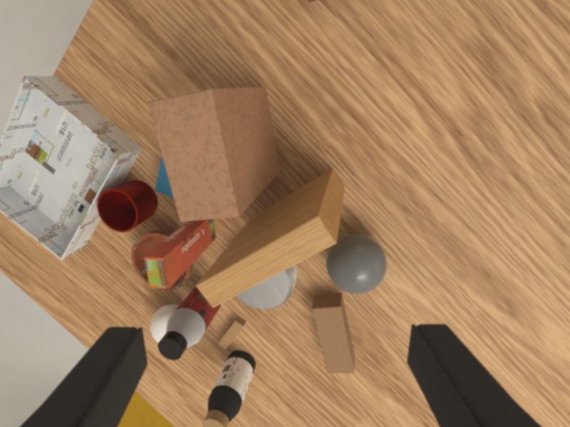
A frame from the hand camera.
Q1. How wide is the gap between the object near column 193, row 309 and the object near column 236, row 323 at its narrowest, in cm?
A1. 2.7

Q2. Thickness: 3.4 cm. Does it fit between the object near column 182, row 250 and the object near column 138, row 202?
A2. Yep

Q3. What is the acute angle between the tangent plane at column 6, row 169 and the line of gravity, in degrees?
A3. 0

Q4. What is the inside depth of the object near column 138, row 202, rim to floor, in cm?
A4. 4.5

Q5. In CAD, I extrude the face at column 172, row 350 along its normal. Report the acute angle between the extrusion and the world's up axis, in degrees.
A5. 0

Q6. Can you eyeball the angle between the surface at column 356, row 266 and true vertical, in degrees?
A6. 67

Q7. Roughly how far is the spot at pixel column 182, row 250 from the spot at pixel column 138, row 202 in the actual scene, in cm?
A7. 9.8

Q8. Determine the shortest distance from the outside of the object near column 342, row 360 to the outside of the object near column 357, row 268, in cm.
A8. 2.9

